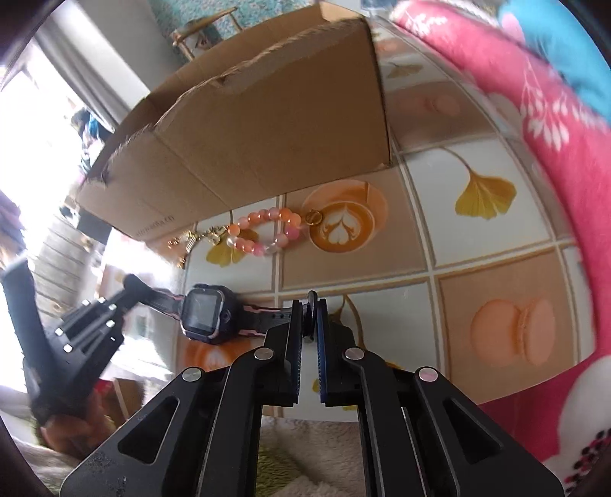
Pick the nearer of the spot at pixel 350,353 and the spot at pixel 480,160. the spot at pixel 350,353
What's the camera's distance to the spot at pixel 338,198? about 15.7 centimetres
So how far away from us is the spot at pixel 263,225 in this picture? about 16.9 centimetres
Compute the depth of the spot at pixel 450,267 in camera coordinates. about 11.3 centimetres
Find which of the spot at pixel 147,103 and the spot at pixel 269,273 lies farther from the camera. the spot at pixel 147,103
